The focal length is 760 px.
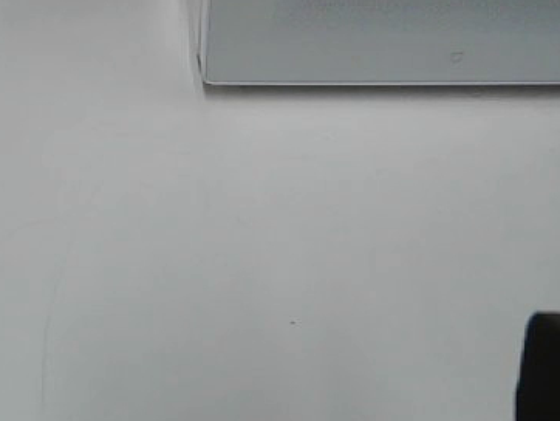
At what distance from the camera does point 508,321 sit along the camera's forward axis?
0.44m

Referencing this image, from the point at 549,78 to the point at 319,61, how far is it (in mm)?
172

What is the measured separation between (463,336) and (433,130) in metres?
0.17

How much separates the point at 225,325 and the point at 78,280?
0.284 feet

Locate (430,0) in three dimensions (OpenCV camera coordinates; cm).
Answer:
(9.6, -13.5, 50.5)

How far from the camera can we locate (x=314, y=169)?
1.643ft

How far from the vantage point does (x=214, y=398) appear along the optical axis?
384 mm

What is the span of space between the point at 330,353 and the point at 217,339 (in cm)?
6.1

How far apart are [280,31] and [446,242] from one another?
0.17 meters

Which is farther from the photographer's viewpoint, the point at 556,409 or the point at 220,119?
the point at 220,119

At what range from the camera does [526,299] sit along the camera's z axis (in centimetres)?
45.2

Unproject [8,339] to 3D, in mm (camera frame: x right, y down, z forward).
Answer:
(-142, 68, 390)

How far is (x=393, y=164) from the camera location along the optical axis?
51.3cm

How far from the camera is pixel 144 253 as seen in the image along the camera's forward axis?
0.44m

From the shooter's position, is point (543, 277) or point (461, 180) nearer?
point (543, 277)

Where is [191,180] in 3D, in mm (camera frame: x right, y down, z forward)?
(-56, -19, 481)

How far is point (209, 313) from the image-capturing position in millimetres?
417

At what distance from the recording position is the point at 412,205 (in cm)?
49.0

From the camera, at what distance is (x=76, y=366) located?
1.266 feet

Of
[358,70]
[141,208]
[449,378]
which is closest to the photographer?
[449,378]

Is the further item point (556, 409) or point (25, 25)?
point (25, 25)

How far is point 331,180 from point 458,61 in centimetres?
13.4

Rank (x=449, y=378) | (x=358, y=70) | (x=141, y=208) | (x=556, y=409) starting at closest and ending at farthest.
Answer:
(x=556, y=409), (x=449, y=378), (x=141, y=208), (x=358, y=70)
